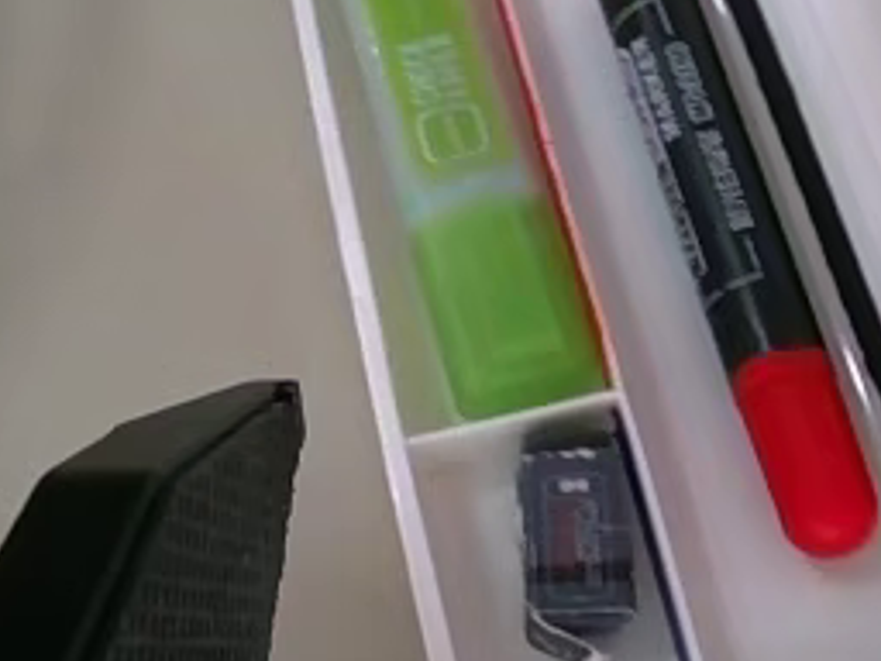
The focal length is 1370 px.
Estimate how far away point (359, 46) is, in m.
0.260
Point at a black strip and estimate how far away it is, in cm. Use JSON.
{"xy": [745, 5], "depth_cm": 26.8}
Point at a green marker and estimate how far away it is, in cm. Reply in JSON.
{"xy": [500, 280], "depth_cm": 23.3}
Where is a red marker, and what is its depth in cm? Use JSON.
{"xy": [758, 311], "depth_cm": 23.0}
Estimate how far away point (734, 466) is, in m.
0.230
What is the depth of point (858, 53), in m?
0.243
